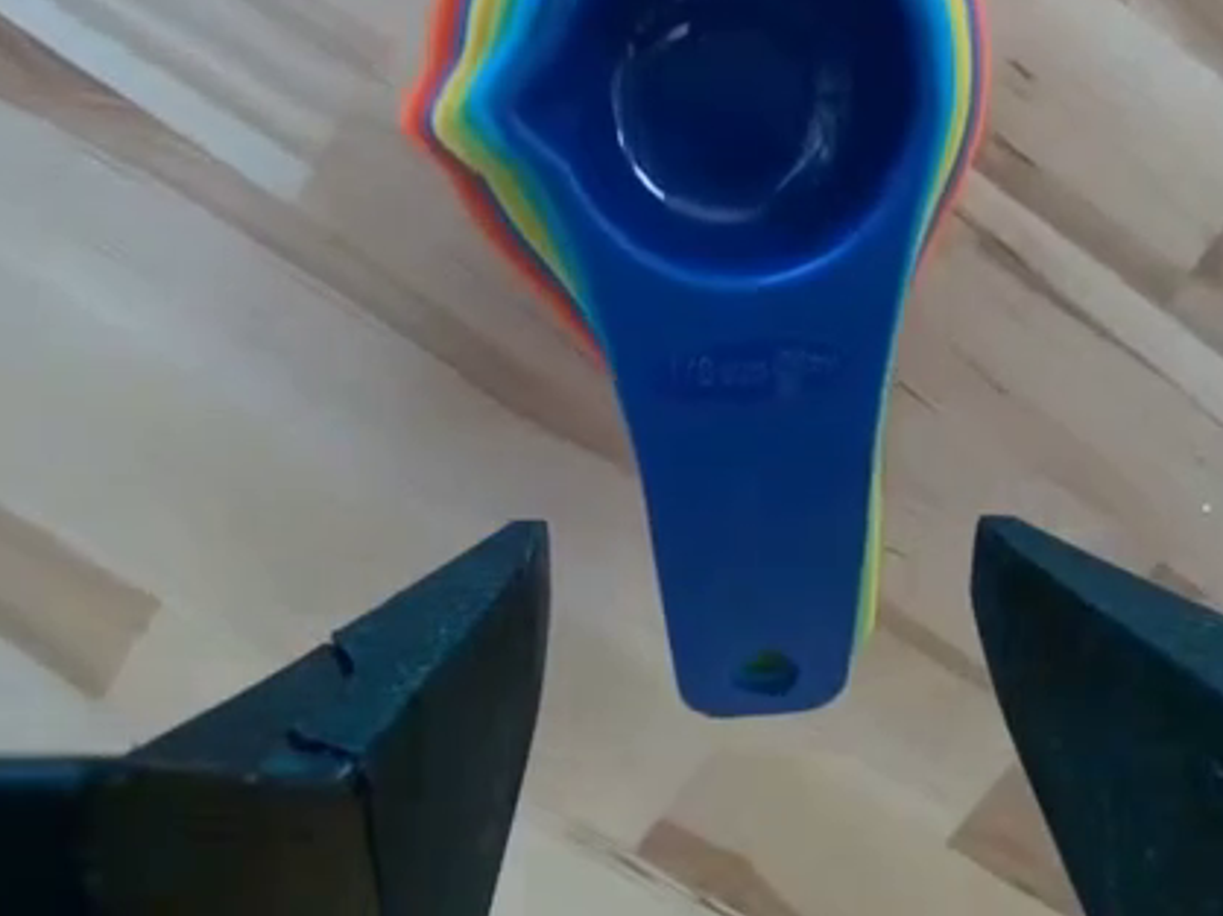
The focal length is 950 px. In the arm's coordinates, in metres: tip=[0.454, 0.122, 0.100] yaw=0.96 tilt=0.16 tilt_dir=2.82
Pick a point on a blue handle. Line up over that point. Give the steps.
Blue handle: pixel (735, 510)
Going straight down, the gripper lands at: (760, 466)
Gap right in the picture ≈ -0.003 m
Gap up in the picture ≈ -0.008 m
Picture right, in the arm's axes = (cos(yaw), sin(yaw)) = (cos(0.96), sin(0.96)) = (0.574, 0.819)
Picture up, in the arm's axes = (-sin(yaw), cos(yaw)) = (-0.819, 0.574)
Move = gap right * picture right + gap up * picture up = -0.003 * (0.574, 0.819) + (-0.008) * (-0.819, 0.574) = (0.005, -0.007) m
Target = tip + move = (0.454, 0.122) + (0.005, -0.007) = (0.459, 0.115) m
Distance to move = sqrt(0.005^2 + (-0.007)^2) = 0.009 m
Lined up already (within 0.02 m)? 0.009 < 0.02, so yes
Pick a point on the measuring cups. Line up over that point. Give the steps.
Measuring cups: pixel (709, 130)
Going straight down, the gripper lands at: (760, 466)
Gap right in the picture ≈ -0.008 m
Gap up in the picture ≈ 0.049 m
Picture right, in the arm's axes = (cos(yaw), sin(yaw)) = (cos(0.96), sin(0.96)) = (0.574, 0.819)
Picture up, in the arm's axes = (-sin(yaw), cos(yaw)) = (-0.819, 0.574)
Move = gap right * picture right + gap up * picture up = -0.008 * (0.574, 0.819) + 0.049 * (-0.819, 0.574) = (-0.045, 0.022) m
Target = tip + move = (0.454, 0.122) + (-0.045, 0.022) = (0.409, 0.144) m
Distance to move = sqrt((-0.045)^2 + 0.022^2) = 0.050 m
Lined up already (within 0.02 m)? 0.050 >= 0.02, so no
